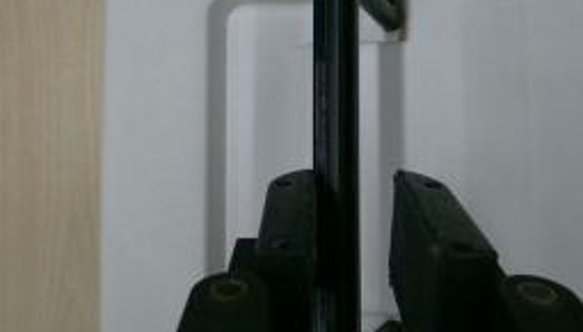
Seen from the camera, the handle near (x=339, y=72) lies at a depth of 103 millimetres.
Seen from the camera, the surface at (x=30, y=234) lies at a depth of 300 millimetres.
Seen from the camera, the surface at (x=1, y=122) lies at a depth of 304 millimetres.
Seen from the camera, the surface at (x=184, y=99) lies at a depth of 162 millimetres.
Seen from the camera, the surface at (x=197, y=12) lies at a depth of 164 millimetres.
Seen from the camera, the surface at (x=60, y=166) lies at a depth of 301 millimetres.
